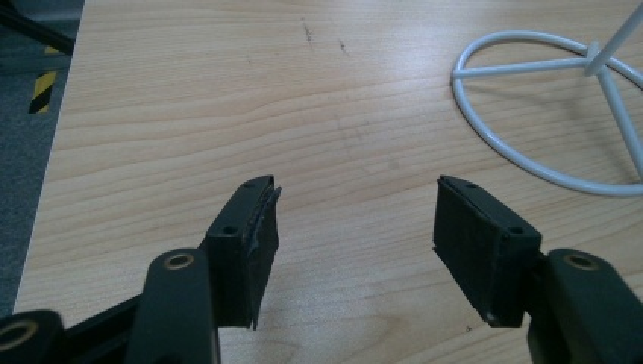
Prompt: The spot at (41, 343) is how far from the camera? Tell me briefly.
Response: The range from the camera to the spot at (41, 343) is 5.2 cm.

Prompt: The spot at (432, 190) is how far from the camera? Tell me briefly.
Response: The range from the camera to the spot at (432, 190) is 16.5 cm.

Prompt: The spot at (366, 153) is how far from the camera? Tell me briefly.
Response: The range from the camera to the spot at (366, 153) is 17.5 cm.

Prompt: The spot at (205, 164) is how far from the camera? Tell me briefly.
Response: The range from the camera to the spot at (205, 164) is 16.7 cm.

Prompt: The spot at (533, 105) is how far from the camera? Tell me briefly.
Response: The range from the camera to the spot at (533, 105) is 20.4 cm.

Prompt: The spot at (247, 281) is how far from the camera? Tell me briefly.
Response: The range from the camera to the spot at (247, 281) is 7.4 cm.

